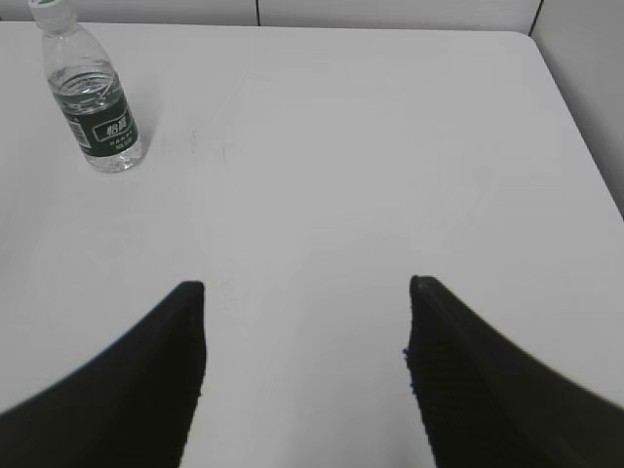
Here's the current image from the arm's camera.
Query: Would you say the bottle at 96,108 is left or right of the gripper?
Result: Going by the photo, left.
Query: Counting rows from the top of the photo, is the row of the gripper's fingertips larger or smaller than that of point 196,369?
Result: The row number is smaller for the gripper's fingertips.
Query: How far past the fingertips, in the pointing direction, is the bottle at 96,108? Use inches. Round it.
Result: 13 in more.
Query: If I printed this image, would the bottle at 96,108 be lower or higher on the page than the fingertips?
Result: In the image, the bottle at 96,108 appears higher than the fingertips.
